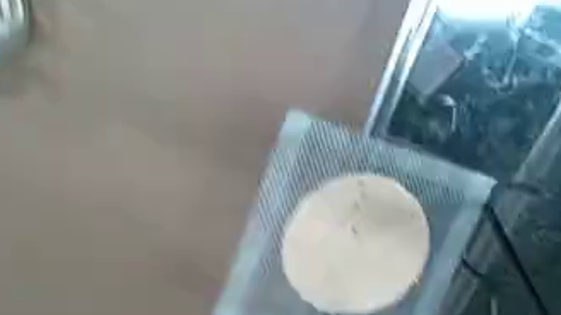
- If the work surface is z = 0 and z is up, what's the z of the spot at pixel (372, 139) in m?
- It's 0.021 meters up.
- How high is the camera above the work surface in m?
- The camera is at 0.368 meters.
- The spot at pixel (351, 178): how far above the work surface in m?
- It's 0.024 meters up.
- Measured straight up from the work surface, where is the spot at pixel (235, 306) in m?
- It's 0.037 meters up.
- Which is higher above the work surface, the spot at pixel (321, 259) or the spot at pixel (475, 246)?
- The spot at pixel (321, 259) is higher.
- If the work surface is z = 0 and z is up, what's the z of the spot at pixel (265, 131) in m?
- It's 0.000 meters up.
